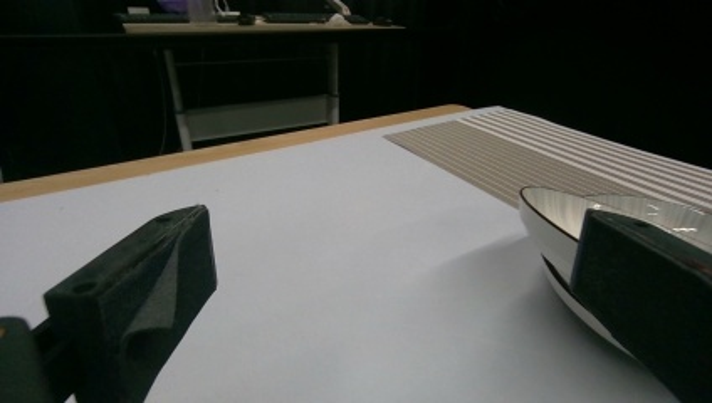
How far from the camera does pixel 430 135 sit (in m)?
0.537

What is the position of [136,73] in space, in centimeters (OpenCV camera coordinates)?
(-87.5, -51.4, 144.2)

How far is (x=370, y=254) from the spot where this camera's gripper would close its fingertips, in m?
0.187

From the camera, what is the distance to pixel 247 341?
8.63 inches

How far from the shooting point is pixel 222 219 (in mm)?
334

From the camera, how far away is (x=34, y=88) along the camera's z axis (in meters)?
1.316

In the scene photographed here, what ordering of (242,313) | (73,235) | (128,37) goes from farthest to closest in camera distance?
(128,37) > (73,235) > (242,313)

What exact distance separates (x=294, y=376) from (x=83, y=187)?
32.8 cm

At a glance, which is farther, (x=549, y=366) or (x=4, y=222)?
(x=4, y=222)

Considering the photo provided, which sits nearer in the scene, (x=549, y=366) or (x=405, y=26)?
(x=549, y=366)

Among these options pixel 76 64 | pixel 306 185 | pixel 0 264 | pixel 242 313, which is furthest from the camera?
pixel 76 64

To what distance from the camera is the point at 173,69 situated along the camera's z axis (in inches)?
57.52

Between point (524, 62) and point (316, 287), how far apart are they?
1.046 metres

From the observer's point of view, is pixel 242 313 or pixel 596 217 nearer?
pixel 596 217

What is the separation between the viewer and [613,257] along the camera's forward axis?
7.6 cm

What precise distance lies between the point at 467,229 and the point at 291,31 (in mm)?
1005

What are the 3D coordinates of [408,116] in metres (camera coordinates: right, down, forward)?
(0.094, -0.153, 0.656)

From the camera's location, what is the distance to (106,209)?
1.121ft

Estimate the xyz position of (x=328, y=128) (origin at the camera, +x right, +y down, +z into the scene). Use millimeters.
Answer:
(-46, -119, 591)

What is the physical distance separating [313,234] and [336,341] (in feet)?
0.377

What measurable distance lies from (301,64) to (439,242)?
165.6cm

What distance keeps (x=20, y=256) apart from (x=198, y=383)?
20.2 centimetres

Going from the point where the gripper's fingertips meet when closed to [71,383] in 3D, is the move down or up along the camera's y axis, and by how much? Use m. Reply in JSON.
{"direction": "down", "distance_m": 0.020}

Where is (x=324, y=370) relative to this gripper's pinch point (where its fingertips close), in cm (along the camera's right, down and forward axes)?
(-2.7, 8.7, 9.1)

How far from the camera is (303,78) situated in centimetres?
180.3

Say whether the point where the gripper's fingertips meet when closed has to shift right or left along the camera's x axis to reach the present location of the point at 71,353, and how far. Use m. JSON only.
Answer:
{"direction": "left", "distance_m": 0.052}

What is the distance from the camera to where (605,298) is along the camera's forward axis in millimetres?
79
